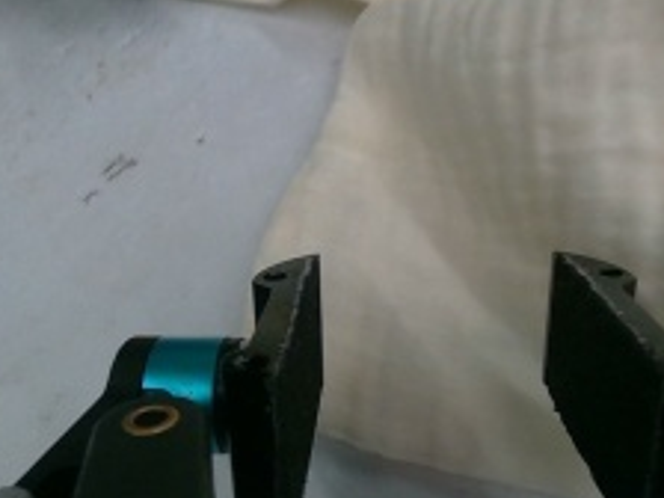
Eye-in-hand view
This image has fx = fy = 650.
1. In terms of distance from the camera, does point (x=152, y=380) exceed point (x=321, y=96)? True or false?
false
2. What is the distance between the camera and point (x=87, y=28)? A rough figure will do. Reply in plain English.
I'd estimate 18 centimeters.
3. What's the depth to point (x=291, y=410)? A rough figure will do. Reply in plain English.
Roughly 8 centimeters from the viewpoint.
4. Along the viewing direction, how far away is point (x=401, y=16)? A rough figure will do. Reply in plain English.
It's roughly 16 centimeters from the lens.
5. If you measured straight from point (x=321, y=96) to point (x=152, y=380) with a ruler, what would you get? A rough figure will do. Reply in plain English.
It comes to 10 centimeters.
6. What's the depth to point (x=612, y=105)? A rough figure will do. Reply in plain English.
Around 14 centimeters.
